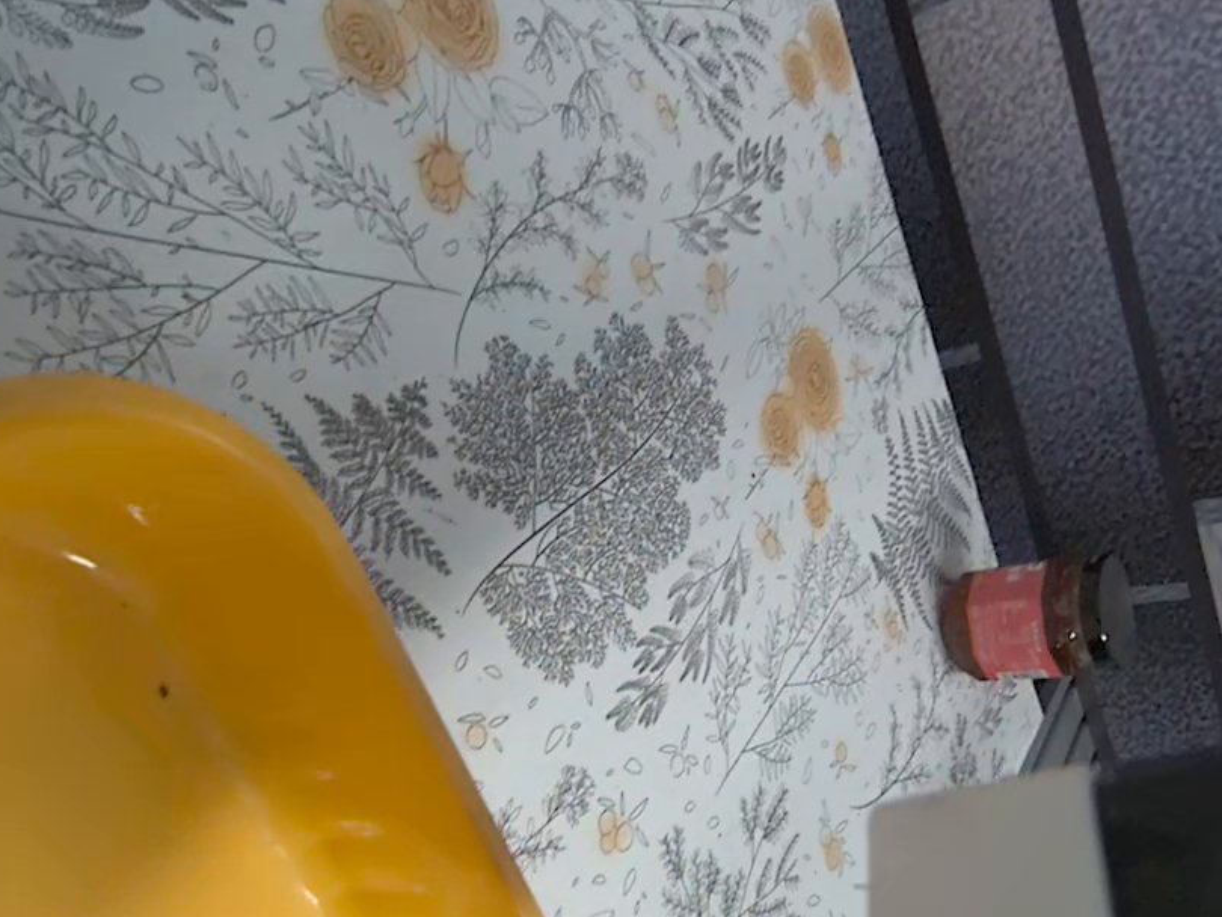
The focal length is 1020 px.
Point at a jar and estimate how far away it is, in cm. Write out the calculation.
Pixel: (1041, 619)
Opposite edges: (1027, 564), (1045, 675)
Span in the image = √((1045 − 1027)² + (675 − 564)²) = 112 px
Physical span ≈ 5.3 cm
Distance from the camera = focal length × physical span / span in the image = 1020 × 5.3 / 112 = 48.3 cm
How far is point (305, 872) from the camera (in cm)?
25.4
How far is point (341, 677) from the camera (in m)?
0.214
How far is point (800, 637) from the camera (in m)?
0.445
